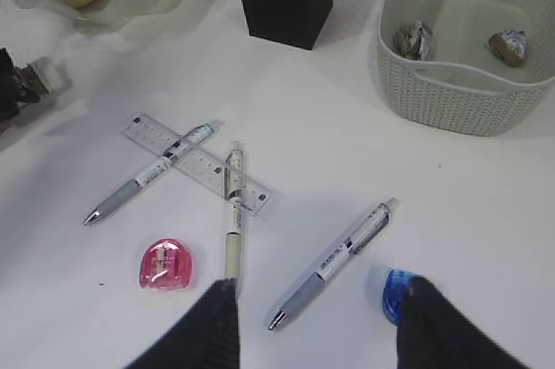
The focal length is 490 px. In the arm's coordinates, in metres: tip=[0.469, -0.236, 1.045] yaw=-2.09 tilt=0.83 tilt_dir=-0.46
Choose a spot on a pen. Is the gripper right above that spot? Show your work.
Pen: at (365, 232)
Spot straight below the gripper: (331, 363)
Gap right in the image ≈ 0.031 m
Gap up in the image ≈ 0.102 m
Image right, in the arm's axes = (cos(yaw), sin(yaw)) = (cos(-2.09), sin(-2.09)) = (-0.496, -0.868)
Image up, in the arm's axes = (-sin(yaw), cos(yaw)) = (0.868, -0.496)
Move = gap right · image right + gap up · image up = 0.031 · (-0.496, -0.868) + 0.102 · (0.868, -0.496) = (0.073, -0.077) m
Target = tip + move = (0.469, -0.236) + (0.073, -0.077) = (0.542, -0.313) m
Length of the move = √(0.073² + (-0.077)²) = 0.106 m
Lined up (within 0.02 m)? 0.106 ≥ 0.02, so no
